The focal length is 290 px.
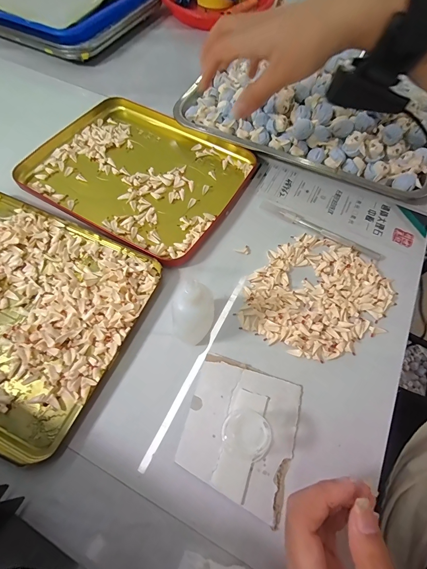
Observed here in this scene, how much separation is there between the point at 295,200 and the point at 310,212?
0.024 metres

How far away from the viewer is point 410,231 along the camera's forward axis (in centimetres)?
34.7

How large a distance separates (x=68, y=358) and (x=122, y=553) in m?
0.150

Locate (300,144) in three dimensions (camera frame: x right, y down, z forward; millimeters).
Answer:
(112, -180, 374)

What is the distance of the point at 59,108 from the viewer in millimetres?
553

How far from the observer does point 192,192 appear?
36.0 centimetres

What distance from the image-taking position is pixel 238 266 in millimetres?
314

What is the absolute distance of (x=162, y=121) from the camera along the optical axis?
0.413 m

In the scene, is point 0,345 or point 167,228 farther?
point 167,228

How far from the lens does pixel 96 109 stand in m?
0.418

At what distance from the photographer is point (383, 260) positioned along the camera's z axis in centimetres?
32.9

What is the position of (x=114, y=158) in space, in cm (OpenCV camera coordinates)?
(-13.1, -16.7, 38.4)

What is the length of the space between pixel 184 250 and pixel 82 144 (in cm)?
22.2

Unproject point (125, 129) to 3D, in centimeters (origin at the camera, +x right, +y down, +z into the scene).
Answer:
(-12.3, -21.8, 40.7)

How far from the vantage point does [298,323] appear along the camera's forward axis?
0.919 feet

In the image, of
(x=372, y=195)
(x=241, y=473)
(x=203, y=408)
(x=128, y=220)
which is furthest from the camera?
(x=372, y=195)

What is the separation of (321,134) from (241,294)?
0.238 metres

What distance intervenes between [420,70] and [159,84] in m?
0.373

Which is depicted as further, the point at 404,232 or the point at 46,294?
the point at 404,232

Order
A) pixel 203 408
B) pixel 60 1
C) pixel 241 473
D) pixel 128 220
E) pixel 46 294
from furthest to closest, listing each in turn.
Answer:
pixel 60 1 → pixel 128 220 → pixel 46 294 → pixel 203 408 → pixel 241 473

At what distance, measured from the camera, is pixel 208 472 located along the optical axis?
0.737ft

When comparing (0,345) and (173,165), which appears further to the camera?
(173,165)

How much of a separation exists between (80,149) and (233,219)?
0.227 m
